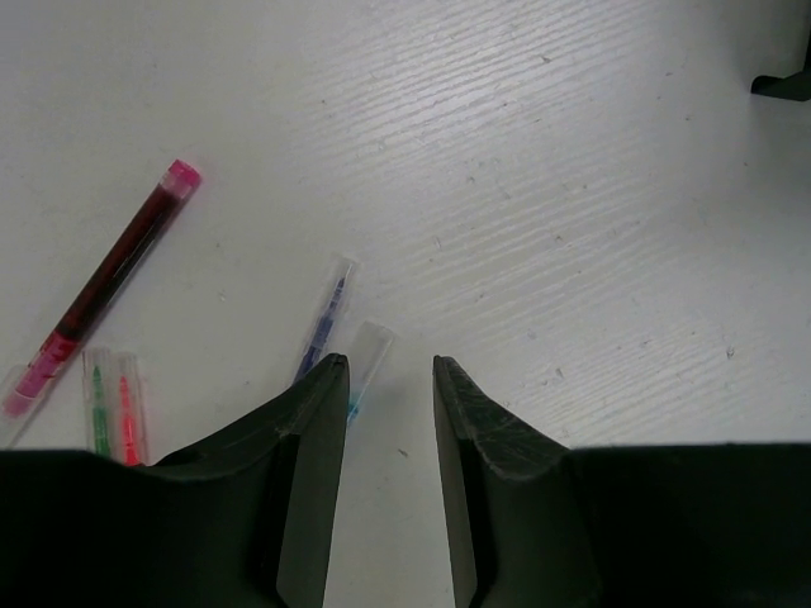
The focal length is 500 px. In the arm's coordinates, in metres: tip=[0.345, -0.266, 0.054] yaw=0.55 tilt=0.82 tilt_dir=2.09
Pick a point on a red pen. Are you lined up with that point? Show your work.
Red pen: at (23, 389)
Going straight down, the gripper lands at: (391, 347)
Offset right in the picture ≈ -0.135 m
Offset up in the picture ≈ -0.013 m
Picture right, in the arm's axes = (cos(yaw), sin(yaw)) = (cos(0.55), sin(0.55)) = (0.853, 0.523)
Picture up, in the arm's axes = (-sin(yaw), cos(yaw)) = (-0.523, 0.853)
Move = offset right × picture right + offset up × picture up = -0.135 × (0.853, 0.523) + (-0.013) × (-0.523, 0.853) = (-0.108, -0.082) m
New position = tip + move = (0.345, -0.266) + (-0.108, -0.082) = (0.237, -0.348) m
Distance to move = √((-0.108)² + (-0.082)²) = 0.136 m
Lined up (within 0.02 m)? 0.136 ≥ 0.02, so no
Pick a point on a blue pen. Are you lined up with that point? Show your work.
Blue pen: at (333, 307)
Going straight down, the gripper lands at: (391, 347)
Offset right in the picture ≈ -0.021 m
Offset up in the picture ≈ 0.015 m
Picture right, in the arm's axes = (cos(yaw), sin(yaw)) = (cos(0.55), sin(0.55)) = (0.853, 0.523)
Picture up, in the arm's axes = (-sin(yaw), cos(yaw)) = (-0.523, 0.853)
Move = offset right × picture right + offset up × picture up = -0.021 × (0.853, 0.523) + 0.015 × (-0.523, 0.853) = (-0.026, 0.002) m
New position = tip + move = (0.345, -0.266) + (-0.026, 0.002) = (0.319, -0.264) m
Distance to move = √((-0.026)² + 0.002²) = 0.026 m
Lined up (within 0.02 m)? 0.026 ≥ 0.02, so no
